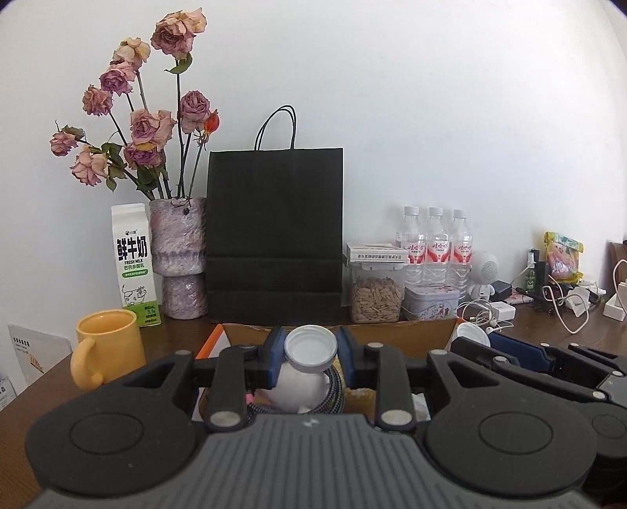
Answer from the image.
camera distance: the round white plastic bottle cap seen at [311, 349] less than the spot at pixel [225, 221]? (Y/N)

Y.

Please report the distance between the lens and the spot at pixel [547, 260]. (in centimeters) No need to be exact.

Roughly 63 centimeters.

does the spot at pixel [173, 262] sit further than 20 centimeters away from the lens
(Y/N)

Y.

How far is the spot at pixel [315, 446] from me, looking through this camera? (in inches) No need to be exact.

Roughly 2 inches.

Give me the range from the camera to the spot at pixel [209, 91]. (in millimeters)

Roughly 567 millimeters.

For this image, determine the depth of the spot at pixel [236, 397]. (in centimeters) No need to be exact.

Roughly 7 centimeters.

